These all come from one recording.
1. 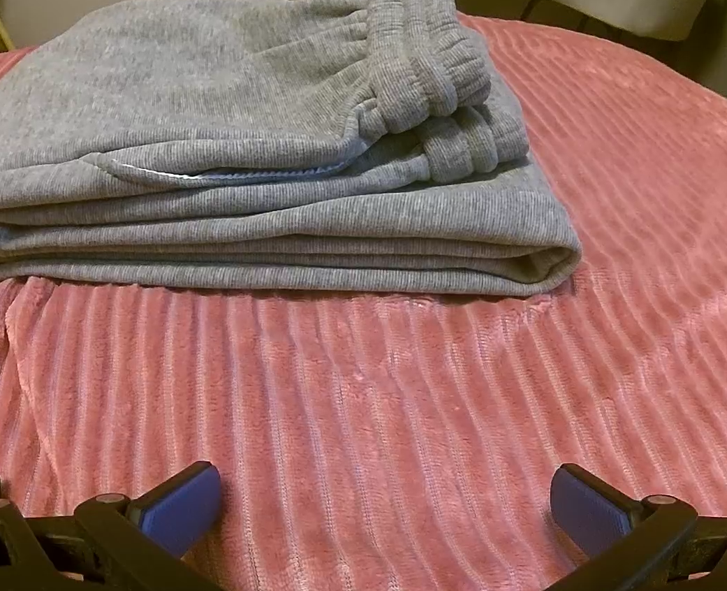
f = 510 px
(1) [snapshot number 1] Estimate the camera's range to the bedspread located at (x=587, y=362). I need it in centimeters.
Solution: 18.9
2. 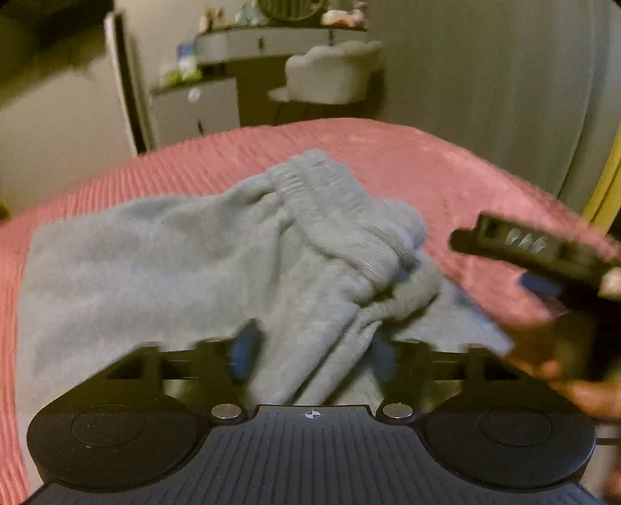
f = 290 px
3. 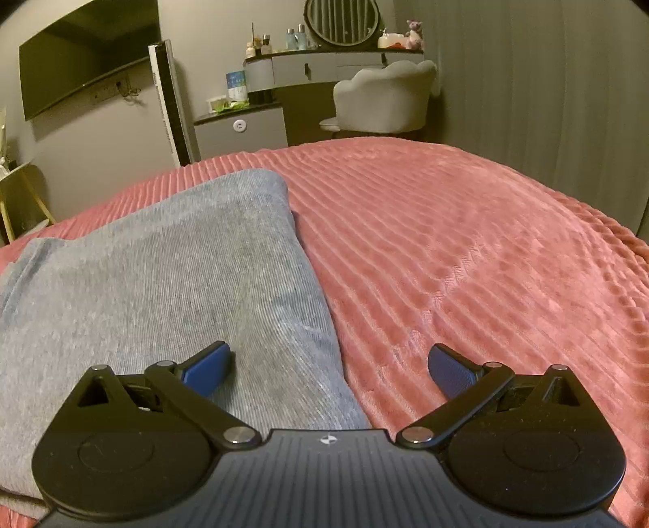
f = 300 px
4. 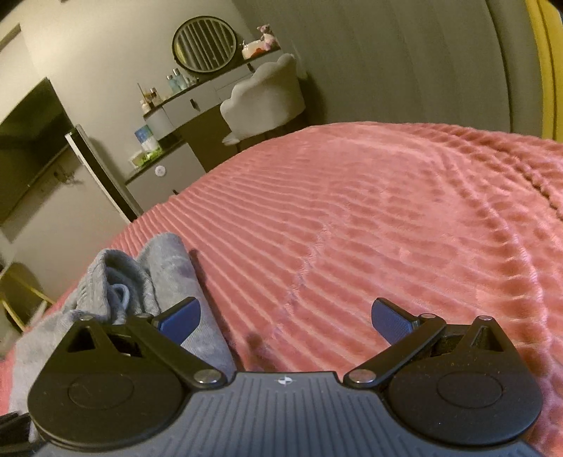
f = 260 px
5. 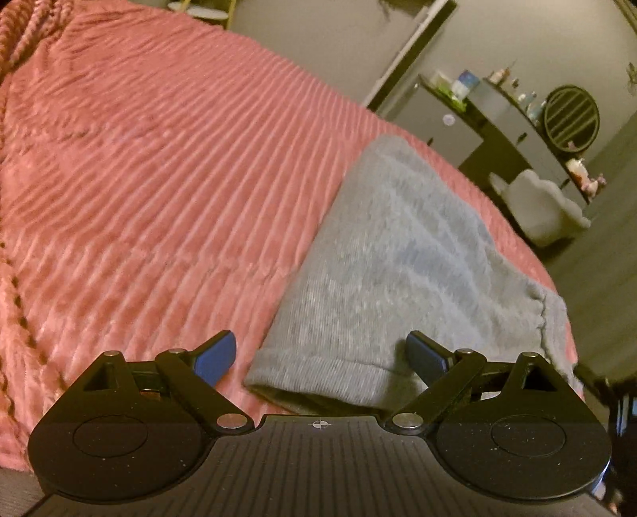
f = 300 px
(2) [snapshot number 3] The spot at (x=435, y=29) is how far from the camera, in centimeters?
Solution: 103.8
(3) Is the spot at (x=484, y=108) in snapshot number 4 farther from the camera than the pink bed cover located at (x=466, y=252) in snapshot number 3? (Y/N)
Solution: Y
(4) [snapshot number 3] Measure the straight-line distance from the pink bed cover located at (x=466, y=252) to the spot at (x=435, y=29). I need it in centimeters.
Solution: 149.6
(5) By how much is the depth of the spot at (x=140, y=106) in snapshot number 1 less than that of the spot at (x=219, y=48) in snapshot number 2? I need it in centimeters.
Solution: 78.0
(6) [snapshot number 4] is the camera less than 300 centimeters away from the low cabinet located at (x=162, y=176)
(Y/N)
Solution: Y
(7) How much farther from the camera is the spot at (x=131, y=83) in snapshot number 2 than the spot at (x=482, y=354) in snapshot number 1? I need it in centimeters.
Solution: 81.4
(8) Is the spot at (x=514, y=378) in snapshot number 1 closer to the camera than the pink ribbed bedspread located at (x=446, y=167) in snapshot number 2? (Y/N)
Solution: Y
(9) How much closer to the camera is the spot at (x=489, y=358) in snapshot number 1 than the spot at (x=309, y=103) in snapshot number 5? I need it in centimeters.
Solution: 16.8
